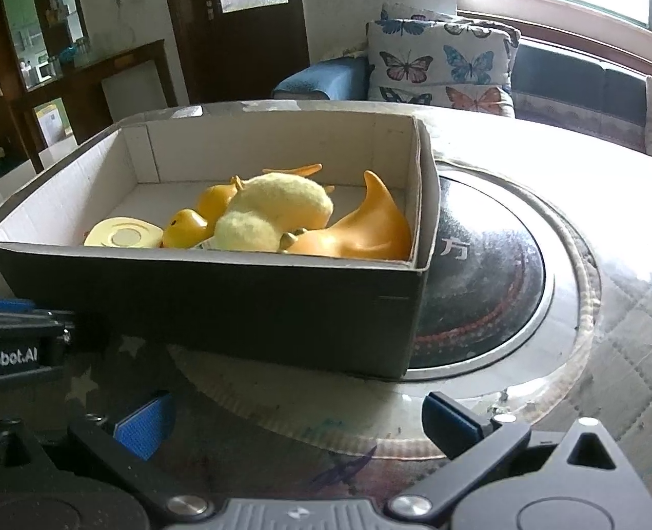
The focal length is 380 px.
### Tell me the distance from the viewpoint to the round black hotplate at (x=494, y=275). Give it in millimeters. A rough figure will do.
It's about 259 millimetres away.

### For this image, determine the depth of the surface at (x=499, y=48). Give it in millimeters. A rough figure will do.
The camera is 1275 millimetres from the surface at (x=499, y=48).

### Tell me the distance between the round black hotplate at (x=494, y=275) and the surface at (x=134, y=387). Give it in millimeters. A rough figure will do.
Looks like 253 millimetres.

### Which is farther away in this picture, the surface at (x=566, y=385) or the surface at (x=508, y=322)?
The surface at (x=508, y=322) is deeper.

